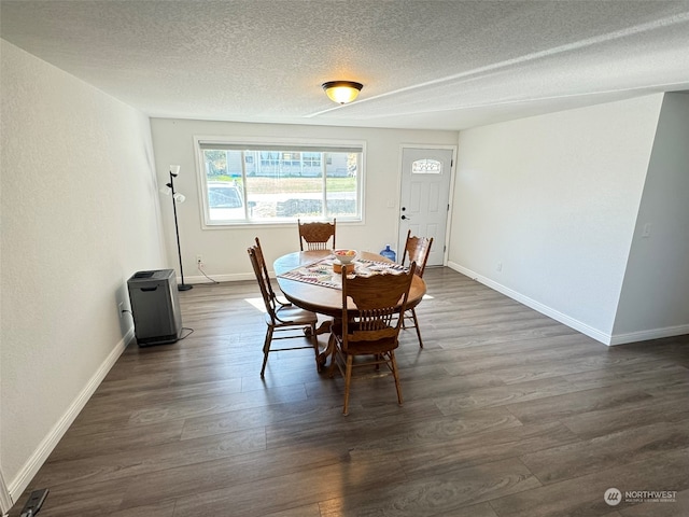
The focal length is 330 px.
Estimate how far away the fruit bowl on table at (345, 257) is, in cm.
280.9
